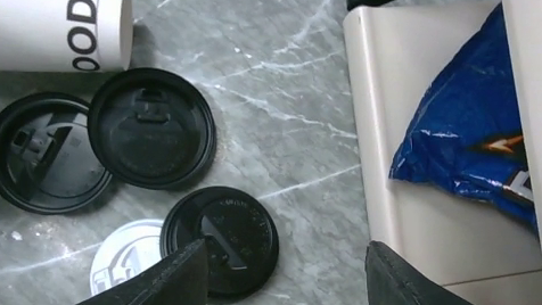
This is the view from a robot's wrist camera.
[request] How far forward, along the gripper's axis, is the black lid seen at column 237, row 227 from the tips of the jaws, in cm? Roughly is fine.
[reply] 12 cm
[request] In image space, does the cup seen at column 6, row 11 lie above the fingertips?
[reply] yes
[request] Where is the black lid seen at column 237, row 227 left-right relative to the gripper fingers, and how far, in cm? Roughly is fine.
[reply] left 4 cm
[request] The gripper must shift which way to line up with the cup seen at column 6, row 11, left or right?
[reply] left
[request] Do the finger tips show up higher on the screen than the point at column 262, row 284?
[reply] yes
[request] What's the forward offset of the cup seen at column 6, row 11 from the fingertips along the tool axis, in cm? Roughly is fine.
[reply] 19 cm
